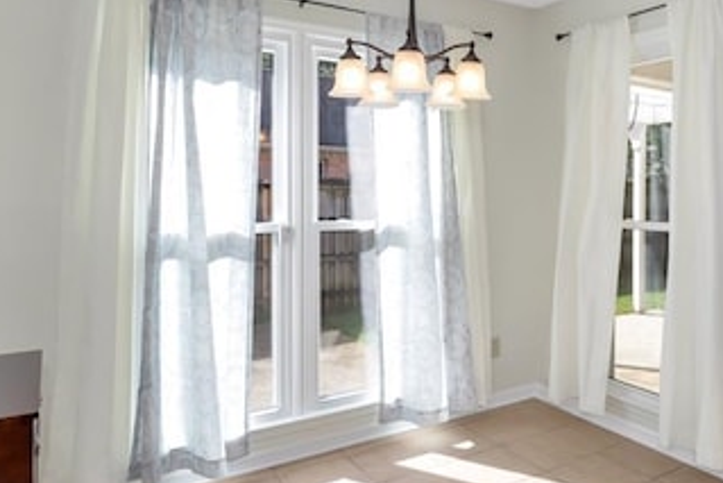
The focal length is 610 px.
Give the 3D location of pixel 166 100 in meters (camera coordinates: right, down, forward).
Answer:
(-0.83, -0.64, 2.87)

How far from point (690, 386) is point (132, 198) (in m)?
2.76

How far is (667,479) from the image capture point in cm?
282

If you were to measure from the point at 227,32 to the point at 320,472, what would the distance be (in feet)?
7.20

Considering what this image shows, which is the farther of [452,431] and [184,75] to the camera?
[452,431]

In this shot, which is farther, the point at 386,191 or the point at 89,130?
the point at 386,191

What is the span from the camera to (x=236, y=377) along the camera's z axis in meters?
3.11

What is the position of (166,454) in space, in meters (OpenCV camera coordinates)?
(-0.82, 0.93, 3.02)

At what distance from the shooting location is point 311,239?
3.37 meters

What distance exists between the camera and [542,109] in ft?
12.6

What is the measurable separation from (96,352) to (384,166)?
160 centimetres

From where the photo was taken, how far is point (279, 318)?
133 inches

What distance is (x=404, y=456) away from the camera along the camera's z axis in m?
3.33

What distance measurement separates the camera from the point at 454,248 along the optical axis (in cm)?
351

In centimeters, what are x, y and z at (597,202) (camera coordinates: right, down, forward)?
(138, -23, 333)

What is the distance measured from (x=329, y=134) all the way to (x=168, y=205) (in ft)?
3.02

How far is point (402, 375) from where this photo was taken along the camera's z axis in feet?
11.4

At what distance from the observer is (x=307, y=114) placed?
10.8 ft

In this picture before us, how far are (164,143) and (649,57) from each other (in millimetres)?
2557

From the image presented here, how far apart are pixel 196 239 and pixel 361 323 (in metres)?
1.06
